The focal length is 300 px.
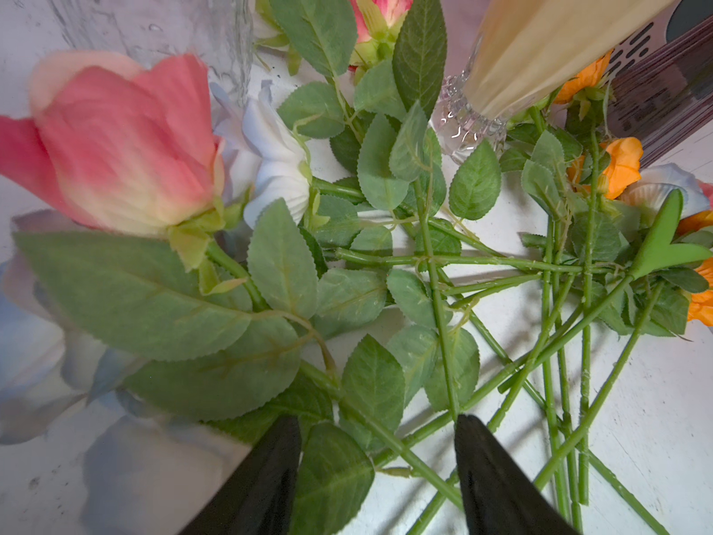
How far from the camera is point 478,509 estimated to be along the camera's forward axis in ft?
0.254

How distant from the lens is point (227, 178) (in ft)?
0.402

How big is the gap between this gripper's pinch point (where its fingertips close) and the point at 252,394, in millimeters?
45

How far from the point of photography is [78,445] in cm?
12.5

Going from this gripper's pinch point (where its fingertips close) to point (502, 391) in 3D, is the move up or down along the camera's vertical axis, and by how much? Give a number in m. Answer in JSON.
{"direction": "down", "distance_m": 0.027}

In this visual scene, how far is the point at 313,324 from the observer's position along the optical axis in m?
0.145

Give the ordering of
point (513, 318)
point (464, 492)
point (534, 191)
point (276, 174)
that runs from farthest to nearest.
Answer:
point (534, 191) > point (513, 318) > point (276, 174) > point (464, 492)

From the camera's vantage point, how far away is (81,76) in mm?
87

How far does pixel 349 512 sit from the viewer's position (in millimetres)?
105

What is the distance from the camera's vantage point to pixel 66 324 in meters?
0.092

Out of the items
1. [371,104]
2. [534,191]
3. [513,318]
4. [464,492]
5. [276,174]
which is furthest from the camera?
[534,191]

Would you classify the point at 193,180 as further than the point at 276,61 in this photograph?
No

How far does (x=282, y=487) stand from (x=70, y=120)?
4.39 inches

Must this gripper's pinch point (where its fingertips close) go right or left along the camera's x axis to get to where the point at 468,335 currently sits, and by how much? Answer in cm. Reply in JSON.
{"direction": "right", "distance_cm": 6.2}

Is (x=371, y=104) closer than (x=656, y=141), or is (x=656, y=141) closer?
(x=371, y=104)

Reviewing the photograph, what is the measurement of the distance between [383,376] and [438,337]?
4.4 cm

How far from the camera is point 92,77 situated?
87 mm

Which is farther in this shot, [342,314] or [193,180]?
[342,314]

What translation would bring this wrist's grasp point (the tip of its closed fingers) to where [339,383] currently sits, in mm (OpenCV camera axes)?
(-13, -4, 29)

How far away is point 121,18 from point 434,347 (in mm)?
187

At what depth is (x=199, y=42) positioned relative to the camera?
0.129 m

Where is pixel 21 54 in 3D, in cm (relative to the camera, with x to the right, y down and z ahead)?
(-17.4, -10.4, 16.6)

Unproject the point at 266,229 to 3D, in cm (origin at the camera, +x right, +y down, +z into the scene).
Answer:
(-3.6, -1.5, 12.6)

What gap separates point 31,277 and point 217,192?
55 millimetres

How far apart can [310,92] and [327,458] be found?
18.4 cm

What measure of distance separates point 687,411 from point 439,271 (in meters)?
0.279

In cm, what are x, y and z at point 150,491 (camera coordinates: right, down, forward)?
(-5.5, 5.6, 8.5)
